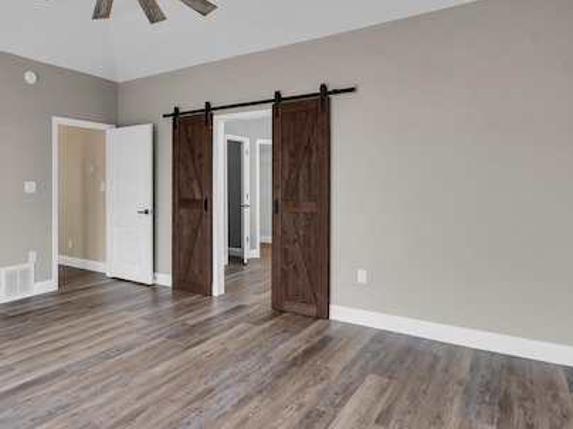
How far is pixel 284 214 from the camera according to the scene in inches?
169

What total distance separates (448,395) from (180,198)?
345 cm

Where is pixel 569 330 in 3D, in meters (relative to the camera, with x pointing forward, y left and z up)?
(3.32, -1.98, -0.81)

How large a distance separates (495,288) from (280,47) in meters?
2.96

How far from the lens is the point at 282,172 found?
4257mm

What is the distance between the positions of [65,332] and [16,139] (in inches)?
91.1

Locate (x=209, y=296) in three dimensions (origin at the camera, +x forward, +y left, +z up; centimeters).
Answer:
(483, 94, -96)

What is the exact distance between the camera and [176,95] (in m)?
4.96

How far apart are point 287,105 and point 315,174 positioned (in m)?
0.79

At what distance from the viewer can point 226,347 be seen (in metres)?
3.35

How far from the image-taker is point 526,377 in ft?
10.3

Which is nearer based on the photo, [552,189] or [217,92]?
[552,189]

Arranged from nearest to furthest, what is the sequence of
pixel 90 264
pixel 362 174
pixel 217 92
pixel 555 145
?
1. pixel 555 145
2. pixel 362 174
3. pixel 217 92
4. pixel 90 264

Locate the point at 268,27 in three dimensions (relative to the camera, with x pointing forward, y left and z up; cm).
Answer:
(406, 19, 191)

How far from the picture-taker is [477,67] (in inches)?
136

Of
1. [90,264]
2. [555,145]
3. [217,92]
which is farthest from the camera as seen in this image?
[90,264]

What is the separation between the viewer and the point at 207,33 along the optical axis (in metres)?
4.29

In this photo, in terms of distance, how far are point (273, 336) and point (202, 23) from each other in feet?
10.7

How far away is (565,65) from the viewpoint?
320 cm

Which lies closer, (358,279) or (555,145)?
(555,145)

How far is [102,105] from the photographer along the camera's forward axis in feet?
17.1

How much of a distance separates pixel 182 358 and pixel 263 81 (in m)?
2.91

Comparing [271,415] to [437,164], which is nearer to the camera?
[271,415]
